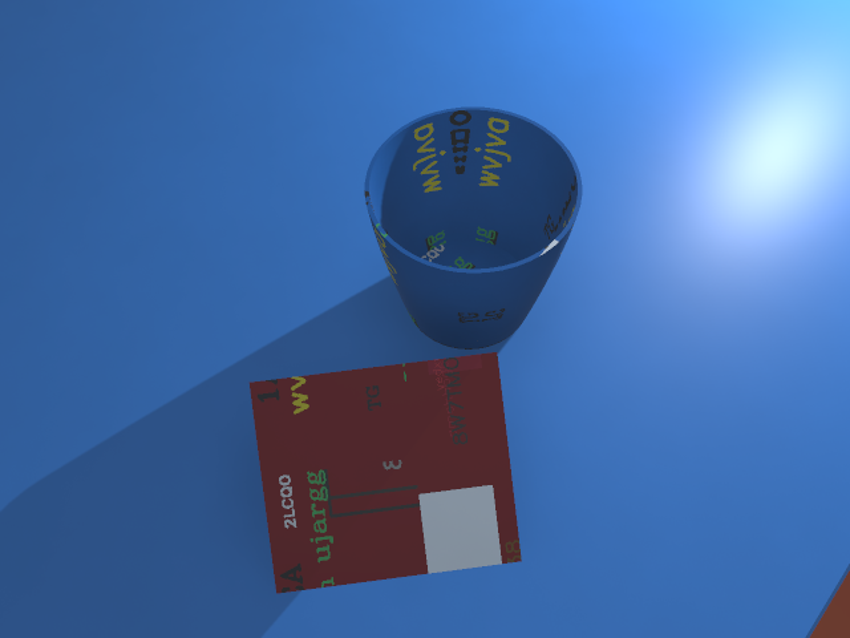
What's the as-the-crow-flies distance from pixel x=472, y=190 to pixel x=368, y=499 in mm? 173
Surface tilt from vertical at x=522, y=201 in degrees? 8
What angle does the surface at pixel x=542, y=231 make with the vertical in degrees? 8
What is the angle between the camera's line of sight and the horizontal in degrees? 60
